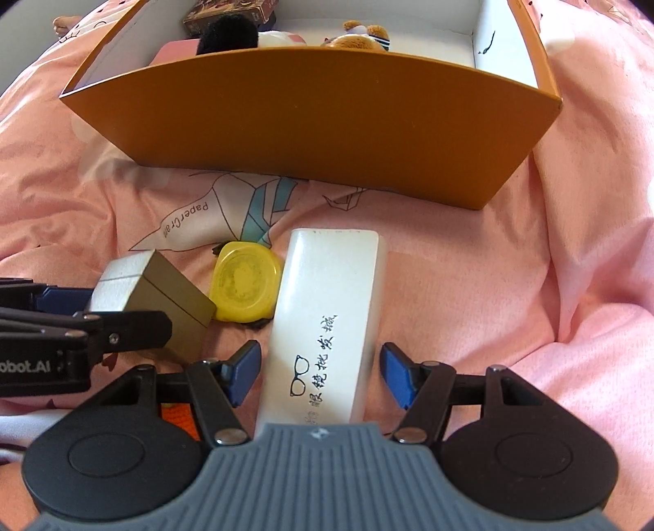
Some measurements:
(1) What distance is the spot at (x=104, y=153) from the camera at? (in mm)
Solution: around 219 mm
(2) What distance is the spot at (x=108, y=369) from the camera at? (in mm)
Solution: around 148 mm
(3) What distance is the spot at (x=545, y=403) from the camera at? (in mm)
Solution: around 52 mm
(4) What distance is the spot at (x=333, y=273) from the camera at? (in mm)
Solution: around 151 mm
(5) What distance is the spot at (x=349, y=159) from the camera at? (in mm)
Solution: around 163 mm
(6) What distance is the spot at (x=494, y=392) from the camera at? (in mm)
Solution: around 64 mm
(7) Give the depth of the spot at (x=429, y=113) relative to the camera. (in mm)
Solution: around 110 mm
